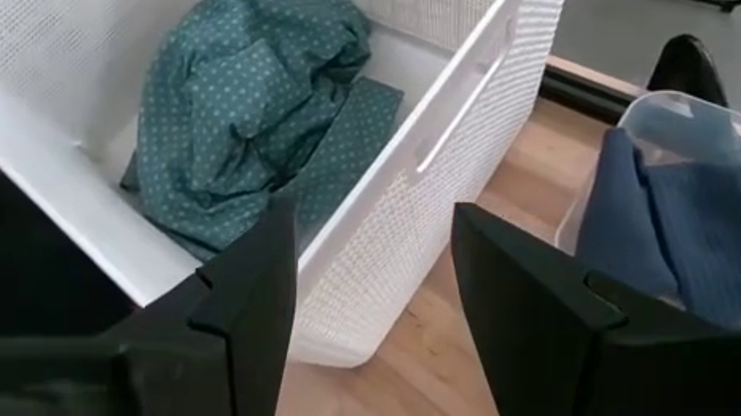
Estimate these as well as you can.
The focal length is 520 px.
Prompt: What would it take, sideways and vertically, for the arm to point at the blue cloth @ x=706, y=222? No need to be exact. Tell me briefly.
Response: Move the gripper 202 mm right and 96 mm down.

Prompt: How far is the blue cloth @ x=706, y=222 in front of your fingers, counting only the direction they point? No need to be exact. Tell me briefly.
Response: 162 mm or so.

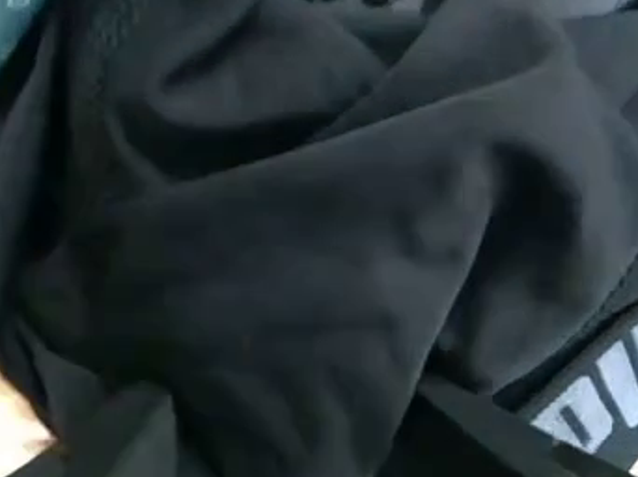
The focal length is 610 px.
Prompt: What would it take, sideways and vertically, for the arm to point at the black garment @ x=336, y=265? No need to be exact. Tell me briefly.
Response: Move the gripper 5 mm right and 25 mm up.

